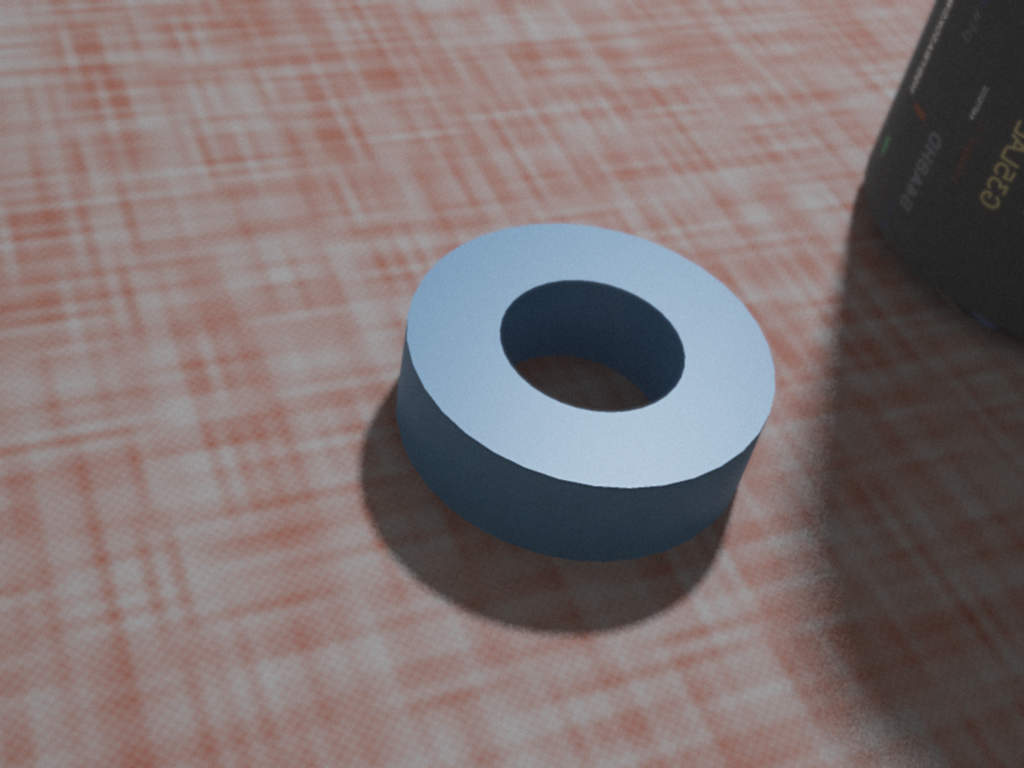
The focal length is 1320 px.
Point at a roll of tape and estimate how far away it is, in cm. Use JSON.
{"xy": [552, 448], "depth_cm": 20.4}
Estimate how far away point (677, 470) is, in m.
0.20
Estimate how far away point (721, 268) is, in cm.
27.3
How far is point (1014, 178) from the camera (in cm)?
24.6
